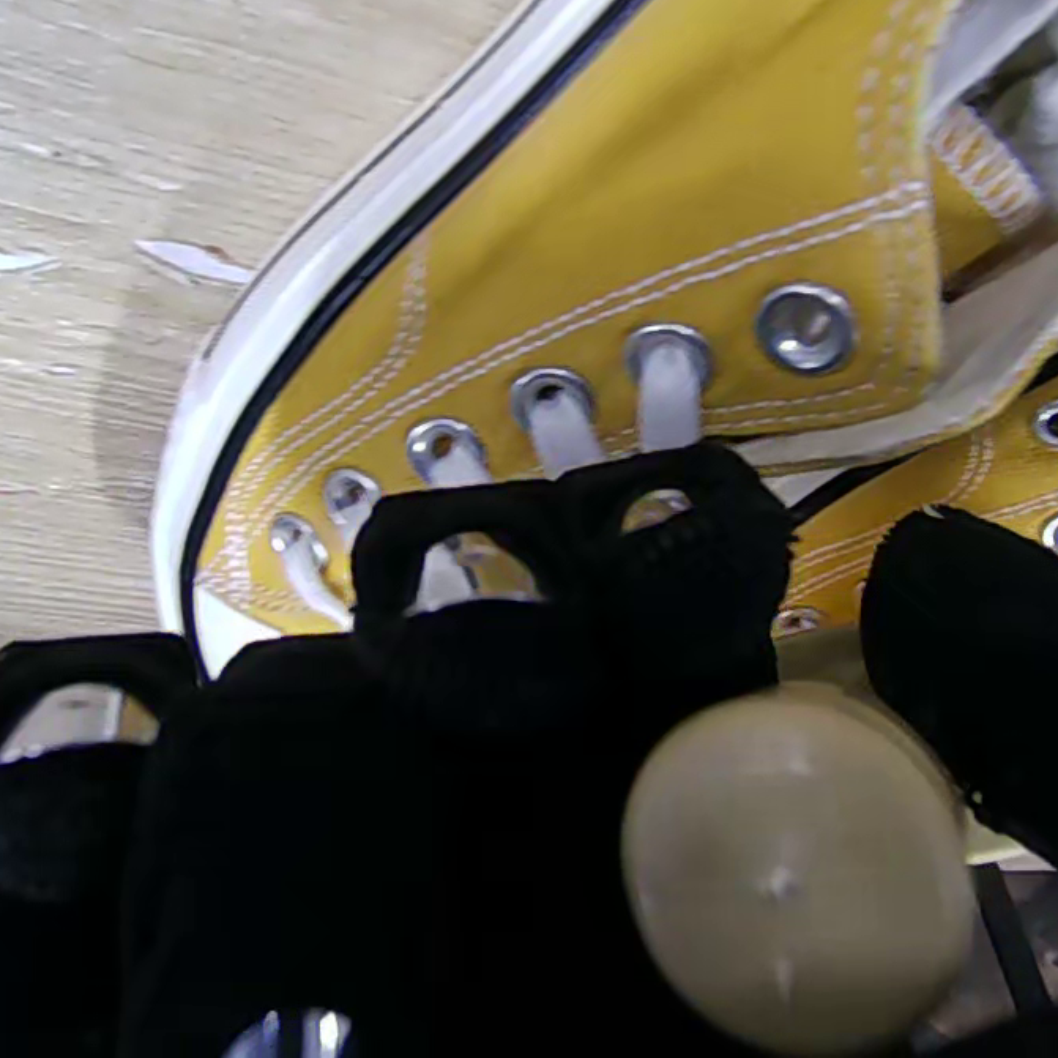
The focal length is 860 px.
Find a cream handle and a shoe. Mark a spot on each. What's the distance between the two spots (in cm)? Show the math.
Cream handle: pixel (793, 863), depth ~ 7.4 cm
Shoe: pixel (622, 284), depth ~ 10.2 cm
Difference across the image ~ 5.7 cm
Depth difference = 10.2 - 7.4 = 2.8 cm
Distance = sqrt(difference across the image**2 + depth difference**2) = sqrt(5.7**2 + 2.8**2) = 6.4 cm
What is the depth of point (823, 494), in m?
0.17
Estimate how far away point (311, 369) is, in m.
0.13
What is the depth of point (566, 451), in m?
0.12
